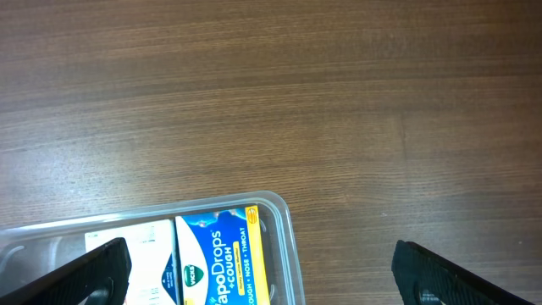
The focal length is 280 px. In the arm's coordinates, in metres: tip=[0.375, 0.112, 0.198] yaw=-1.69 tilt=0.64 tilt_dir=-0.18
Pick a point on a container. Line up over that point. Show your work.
Container: pixel (40, 246)
Where the gripper would land: (261, 225)
Offset right in the picture ≈ -0.236 m
Offset up in the picture ≈ -0.026 m
Picture right, in the arm's axes = (cos(yaw), sin(yaw)) = (cos(-1.69), sin(-1.69)) = (-0.119, -0.993)
Picture up, in the arm's axes = (-sin(yaw), cos(yaw)) = (0.993, -0.119)
Move = offset right × picture right + offset up × picture up = -0.236 × (-0.119, -0.993) + (-0.026) × (0.993, -0.119) = (0.002, 0.237) m
New position = tip + move = (0.375, 0.112) + (0.002, 0.237) = (0.377, 0.349) m
Distance to move = √(0.002² + 0.237²) = 0.237 m
Lined up before the move (within 0.02 m)? 0.237 ≥ 0.02, so no
